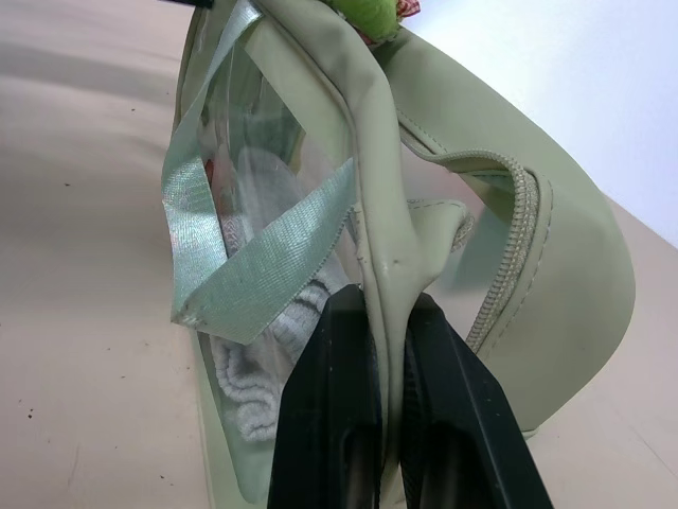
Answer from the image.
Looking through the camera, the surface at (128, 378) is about 181mm away.
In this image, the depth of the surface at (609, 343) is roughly 106mm.
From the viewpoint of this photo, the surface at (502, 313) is 89mm away.
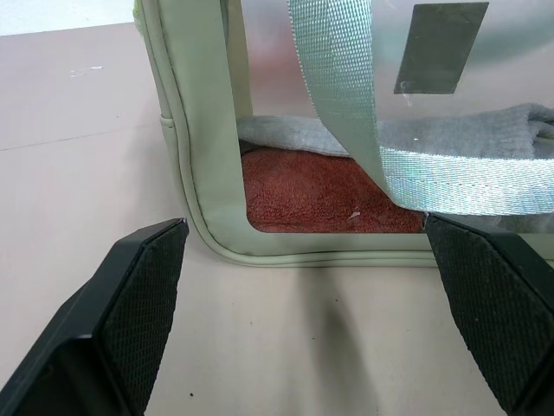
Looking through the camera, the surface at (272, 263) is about 166mm away.
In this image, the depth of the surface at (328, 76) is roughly 104mm.
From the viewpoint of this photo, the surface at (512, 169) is 114mm away.
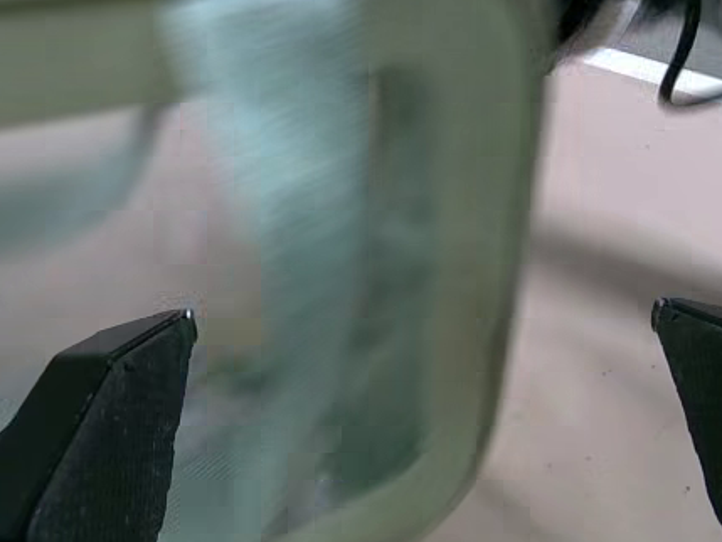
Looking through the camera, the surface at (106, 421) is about 71mm away.
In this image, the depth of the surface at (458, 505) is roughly 207mm.
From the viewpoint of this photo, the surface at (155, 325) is 92mm away.
